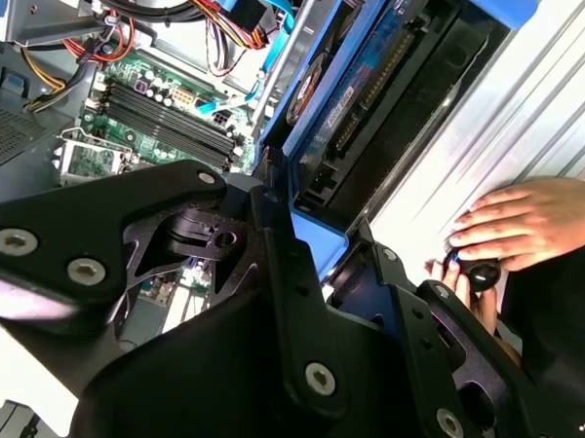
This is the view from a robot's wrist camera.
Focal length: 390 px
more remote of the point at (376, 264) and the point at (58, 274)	The point at (376, 264)
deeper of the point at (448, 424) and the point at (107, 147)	The point at (107, 147)
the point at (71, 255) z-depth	66 mm
